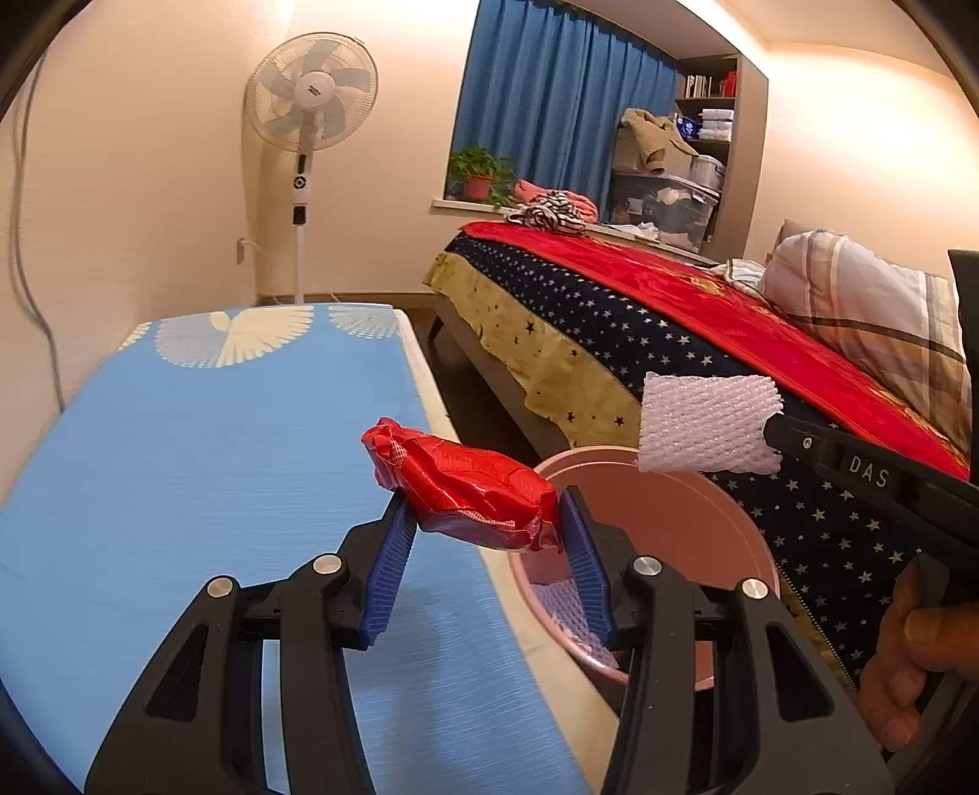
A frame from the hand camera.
Operator: Tell me which of the standing fan and the pink bin sits nearer to the lens.
Robot: The pink bin is in front.
Operator: What is the distance between the camera and the blue table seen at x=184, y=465?
Robot: Approximately 23.3cm.
Operator: Would a 1cm slot accommodate the crumpled red wrapper widthwise? Yes or no?
Robot: No.
Operator: distance from camera to the crumpled red wrapper?
Robot: It's about 10.5cm away.
Operator: Need to know how long the crumpled red wrapper is before moving on.
Robot: That's around 5.8cm.
